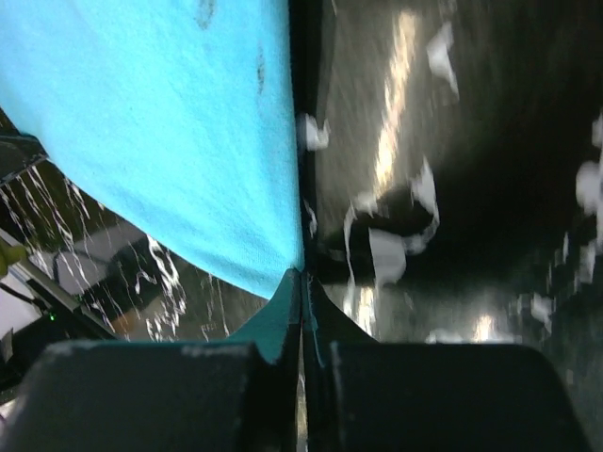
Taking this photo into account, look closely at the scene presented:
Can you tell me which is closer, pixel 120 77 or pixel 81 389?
pixel 81 389

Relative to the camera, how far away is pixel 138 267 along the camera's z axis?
0.869 ft

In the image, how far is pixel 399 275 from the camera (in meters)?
0.125

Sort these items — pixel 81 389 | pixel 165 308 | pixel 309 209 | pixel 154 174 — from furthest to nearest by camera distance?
pixel 165 308 → pixel 154 174 → pixel 309 209 → pixel 81 389

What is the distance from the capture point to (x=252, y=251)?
0.502 feet

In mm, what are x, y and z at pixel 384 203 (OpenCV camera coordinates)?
(25, -8, 114)

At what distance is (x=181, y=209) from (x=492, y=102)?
0.133m

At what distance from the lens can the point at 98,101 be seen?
17.0 cm

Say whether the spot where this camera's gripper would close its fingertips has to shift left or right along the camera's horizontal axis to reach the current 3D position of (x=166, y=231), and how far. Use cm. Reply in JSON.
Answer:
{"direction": "left", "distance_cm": 6.8}

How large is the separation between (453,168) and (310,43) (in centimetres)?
5.2

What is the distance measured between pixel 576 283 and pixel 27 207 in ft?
1.450

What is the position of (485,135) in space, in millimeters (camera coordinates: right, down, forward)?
(43, -23, 88)

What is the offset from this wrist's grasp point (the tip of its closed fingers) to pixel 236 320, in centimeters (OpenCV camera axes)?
(-3.8, 3.3, 6.4)

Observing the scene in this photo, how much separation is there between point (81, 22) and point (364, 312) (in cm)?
16.1

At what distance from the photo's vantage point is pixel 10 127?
257 millimetres

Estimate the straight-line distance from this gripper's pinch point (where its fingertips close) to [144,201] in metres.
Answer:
0.095

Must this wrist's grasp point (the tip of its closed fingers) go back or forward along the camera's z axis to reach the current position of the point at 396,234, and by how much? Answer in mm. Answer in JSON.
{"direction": "back", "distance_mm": 32}

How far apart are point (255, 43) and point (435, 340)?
112 mm

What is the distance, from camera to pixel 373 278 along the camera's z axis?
0.434 ft

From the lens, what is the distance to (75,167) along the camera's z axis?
0.224 m

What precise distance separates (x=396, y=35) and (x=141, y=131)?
0.387ft

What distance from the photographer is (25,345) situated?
45.6 centimetres

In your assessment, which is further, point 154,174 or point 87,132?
point 87,132

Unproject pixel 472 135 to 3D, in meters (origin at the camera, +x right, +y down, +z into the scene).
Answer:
(0.041, -0.023, 0.090)

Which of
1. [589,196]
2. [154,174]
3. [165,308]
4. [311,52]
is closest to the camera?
[589,196]

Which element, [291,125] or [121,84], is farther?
[121,84]

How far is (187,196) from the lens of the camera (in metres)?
0.161
